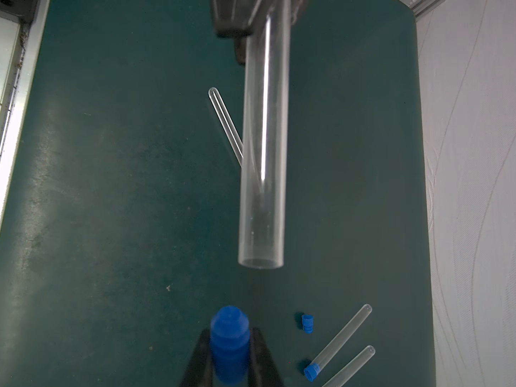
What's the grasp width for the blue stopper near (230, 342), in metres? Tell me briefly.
The blue stopper near (230, 342) has a width of 0.014m.

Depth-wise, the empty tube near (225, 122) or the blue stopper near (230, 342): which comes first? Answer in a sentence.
Of the empty tube near (225, 122) and the blue stopper near (230, 342), the lower depth value goes to the blue stopper.

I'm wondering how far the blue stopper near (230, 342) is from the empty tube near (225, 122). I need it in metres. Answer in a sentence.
Taking depth into account, the empty tube near (225, 122) and the blue stopper near (230, 342) are 0.303m apart.

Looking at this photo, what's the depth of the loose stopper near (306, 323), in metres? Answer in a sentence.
The range from the camera to the loose stopper near (306, 323) is 0.355m.

